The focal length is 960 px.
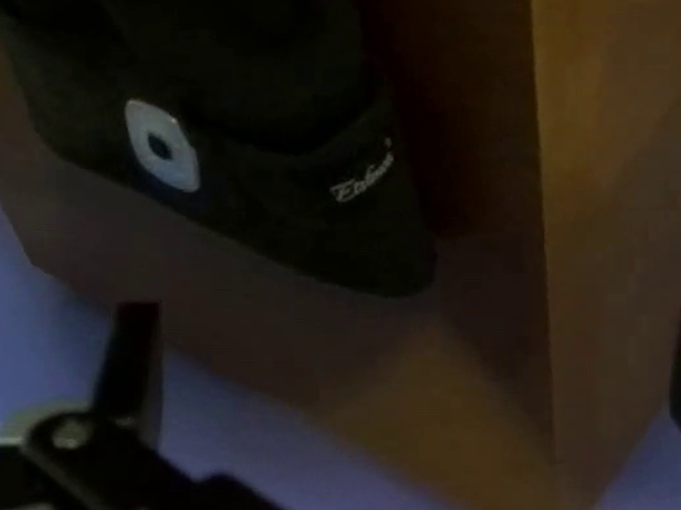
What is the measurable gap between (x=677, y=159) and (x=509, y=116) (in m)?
0.121

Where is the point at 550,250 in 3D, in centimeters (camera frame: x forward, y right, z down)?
(28.6, 6.0, -0.1)

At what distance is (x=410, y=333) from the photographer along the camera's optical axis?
359 mm

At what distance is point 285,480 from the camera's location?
459 millimetres

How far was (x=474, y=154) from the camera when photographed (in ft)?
0.902

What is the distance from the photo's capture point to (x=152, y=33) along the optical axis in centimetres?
25.2

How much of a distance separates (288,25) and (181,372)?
30.5cm

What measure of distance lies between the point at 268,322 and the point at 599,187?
0.175m

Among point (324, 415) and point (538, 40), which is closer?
point (538, 40)

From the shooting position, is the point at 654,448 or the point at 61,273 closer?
the point at 654,448

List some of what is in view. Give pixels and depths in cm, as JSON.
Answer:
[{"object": "brown cabinet", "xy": [663, 80], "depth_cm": 31.6}]

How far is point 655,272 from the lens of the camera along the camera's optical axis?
0.373 m

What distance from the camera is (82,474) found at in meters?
0.106

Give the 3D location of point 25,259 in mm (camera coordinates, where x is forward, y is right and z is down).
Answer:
(627, -213, 3)

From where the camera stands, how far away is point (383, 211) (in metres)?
0.274

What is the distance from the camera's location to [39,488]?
0.357 feet

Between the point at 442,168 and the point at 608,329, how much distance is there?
0.106 m

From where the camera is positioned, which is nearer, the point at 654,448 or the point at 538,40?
the point at 538,40
